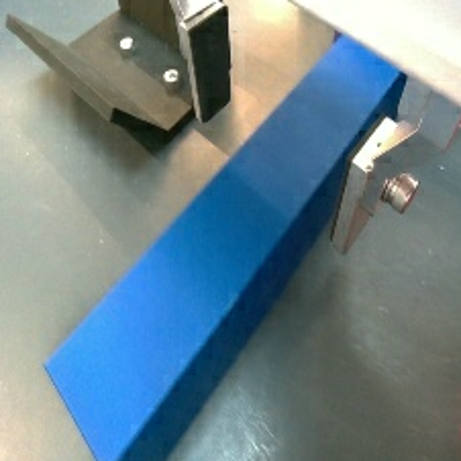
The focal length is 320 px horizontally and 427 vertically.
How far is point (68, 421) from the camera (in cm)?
13.1
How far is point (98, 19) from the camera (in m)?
0.271
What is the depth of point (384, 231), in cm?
16.3
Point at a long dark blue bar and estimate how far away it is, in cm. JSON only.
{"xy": [137, 372], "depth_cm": 10.2}
